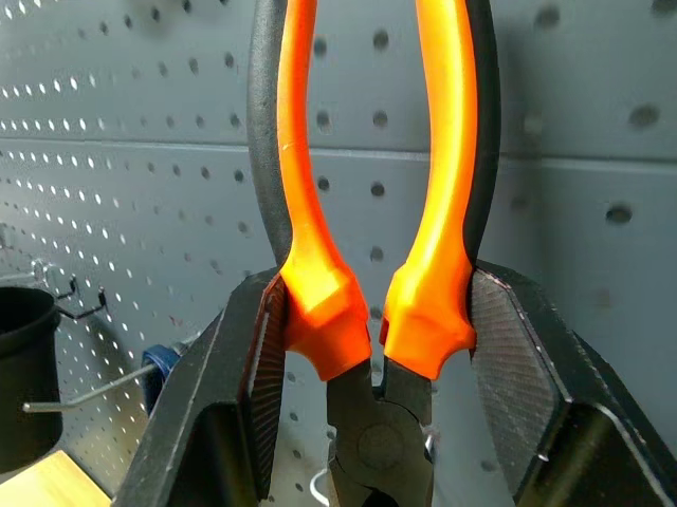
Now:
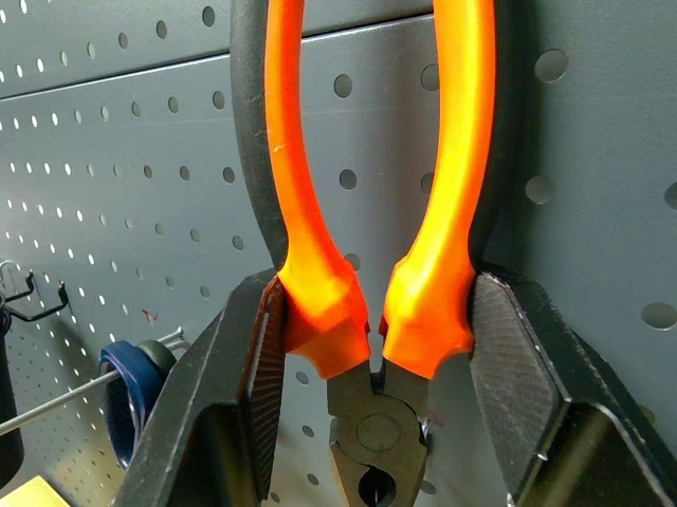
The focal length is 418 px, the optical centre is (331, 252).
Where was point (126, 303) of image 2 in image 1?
[156, 310]
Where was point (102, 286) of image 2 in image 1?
[136, 294]
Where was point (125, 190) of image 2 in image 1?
[162, 225]
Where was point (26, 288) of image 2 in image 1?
[69, 290]
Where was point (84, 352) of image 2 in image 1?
[115, 346]
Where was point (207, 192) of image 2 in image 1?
[226, 236]
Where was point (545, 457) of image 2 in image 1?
on the gripper
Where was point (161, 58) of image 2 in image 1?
[197, 138]
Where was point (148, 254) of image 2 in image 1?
[177, 274]
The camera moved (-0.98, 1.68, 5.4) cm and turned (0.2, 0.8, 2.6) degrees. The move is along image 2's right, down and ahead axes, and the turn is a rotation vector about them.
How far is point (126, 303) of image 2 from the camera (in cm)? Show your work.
Match in image 1: (156, 310)
Lens distortion: small
With the camera's turn undone = (156, 310) rotated by (-0.2, -0.8, -2.6) degrees = (152, 320)
Parallax in x = 152 - 126 = 26 px
Pixels from centre = 152 - 331 = -179 px
Depth = (focal length × move right - pixels from centre × move ahead) / parallax = (418 × (-0.98) - (-179) × 5.4) / 26 = (-409.64 - (-966.6)) / 26 = 556.96 / 26 = 21.4 cm
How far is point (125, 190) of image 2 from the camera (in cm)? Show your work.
Match in image 1: (162, 225)
Lens distortion: small
With the camera's turn undone = (162, 225) rotated by (-0.2, -0.8, -2.6) degrees = (154, 234)
Parallax in y = 234 - 190 = 44 px
Pixels from centre = 234 - 252 = -18 px
Depth = (focal length × move down - pixels from centre × move ahead) / parallax = (418 × 1.68 - (-18) × 5.4) / 44 = (702.24 - (-97.2)) / 44 = 799.44 / 44 = 18.2 cm
